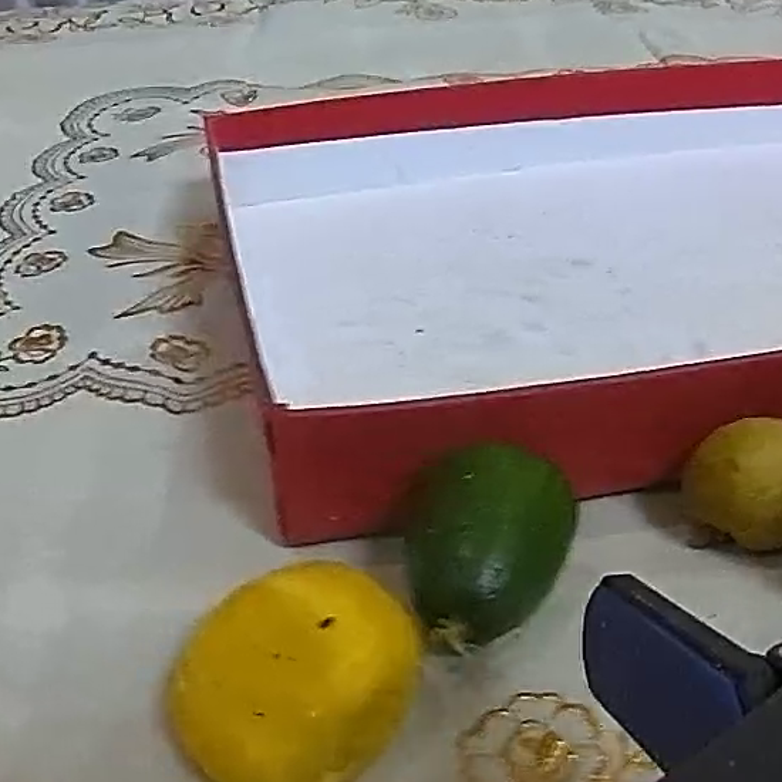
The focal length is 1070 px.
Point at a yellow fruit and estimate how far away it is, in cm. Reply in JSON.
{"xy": [295, 678], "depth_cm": 16.2}
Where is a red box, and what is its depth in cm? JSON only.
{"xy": [444, 255], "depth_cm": 32.5}
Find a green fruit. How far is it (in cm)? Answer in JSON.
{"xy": [491, 512], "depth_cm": 18.8}
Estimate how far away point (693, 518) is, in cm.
21.4
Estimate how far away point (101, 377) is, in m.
0.289
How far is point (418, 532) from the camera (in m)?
0.192
